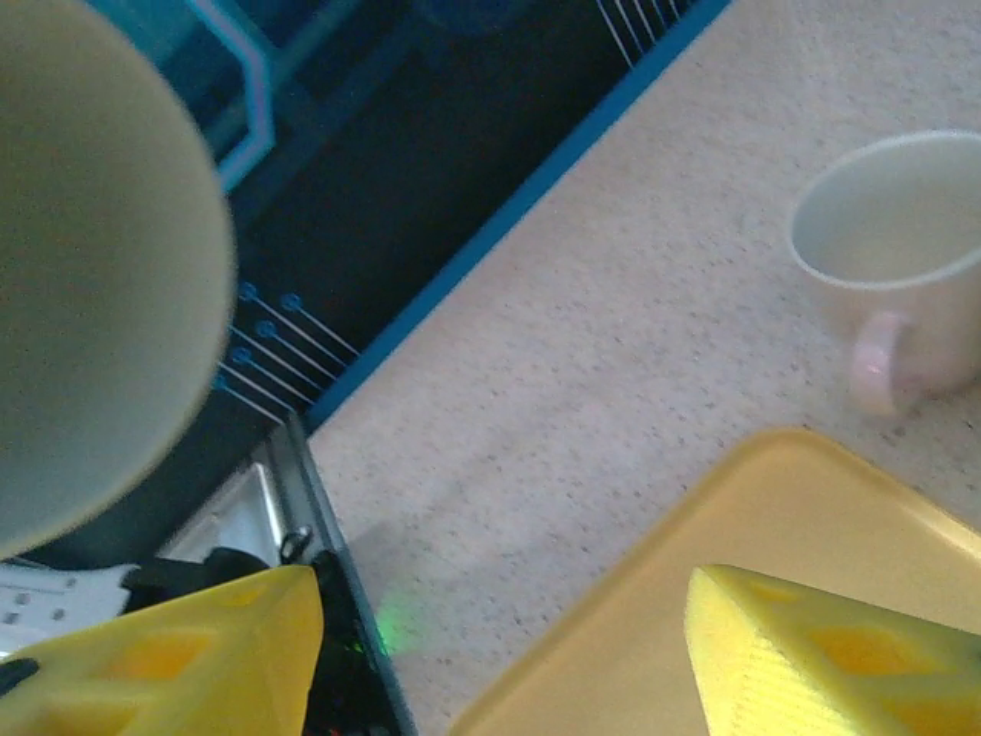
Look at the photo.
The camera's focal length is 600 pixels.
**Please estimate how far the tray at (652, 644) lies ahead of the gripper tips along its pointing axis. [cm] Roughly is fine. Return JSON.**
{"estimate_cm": 14}

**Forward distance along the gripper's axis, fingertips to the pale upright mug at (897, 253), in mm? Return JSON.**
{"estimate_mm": 190}

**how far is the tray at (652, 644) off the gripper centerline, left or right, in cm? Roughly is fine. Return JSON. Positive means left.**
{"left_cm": -8}

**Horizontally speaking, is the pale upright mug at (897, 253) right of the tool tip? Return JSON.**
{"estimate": true}

